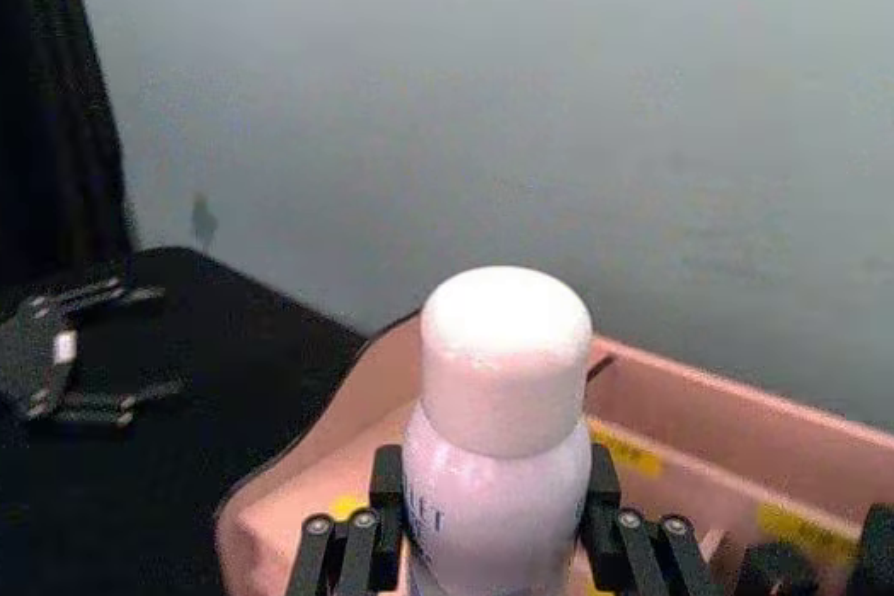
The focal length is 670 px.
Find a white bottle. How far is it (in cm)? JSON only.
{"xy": [496, 436], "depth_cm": 12.4}
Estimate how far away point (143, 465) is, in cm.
48.6
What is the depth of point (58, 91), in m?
0.891
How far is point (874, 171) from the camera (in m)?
0.322
